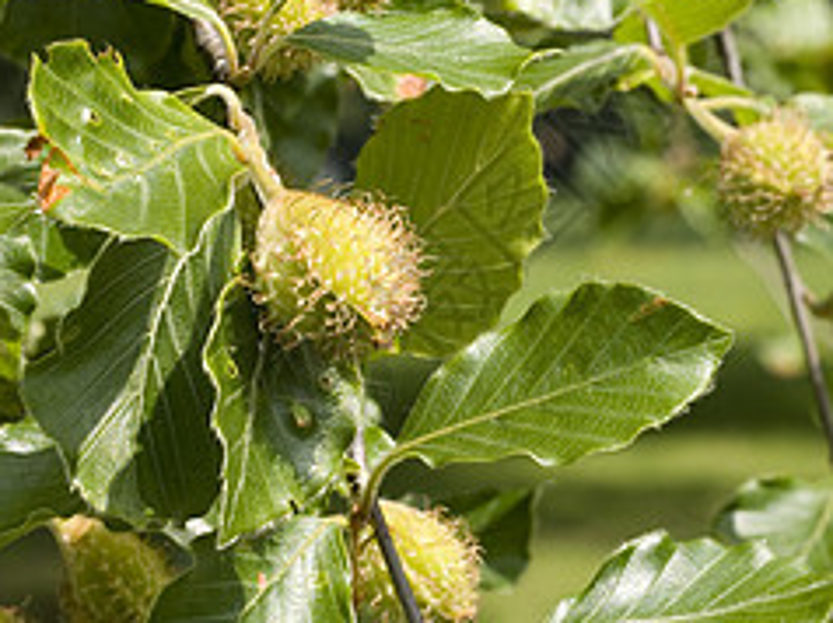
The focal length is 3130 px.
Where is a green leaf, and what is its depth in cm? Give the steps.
Location: (565, 379)
Edge pixels: (400, 435), (722, 330)
Size in pixels = sqrt((722 - 400)^2 + (435 - 330)^2) = 339 px
Physical size: about 4.8 cm
Depth = focal length * physical size / size in pixels = 3130 * 4.8 / 339 = 44.3 cm
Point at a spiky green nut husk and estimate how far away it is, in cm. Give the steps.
Location: (337, 271)
Edge pixels: (257, 232), (418, 313)
Size in pixels = sqrt((418 - 257)^2 + (313 - 232)^2) = 180 px
Physical size: about 2.4 cm
Depth = focal length * physical size / size in pixels = 3130 * 2.4 / 180 = 41.7 cm
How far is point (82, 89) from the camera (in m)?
0.408
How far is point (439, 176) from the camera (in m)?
0.448
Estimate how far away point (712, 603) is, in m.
0.458
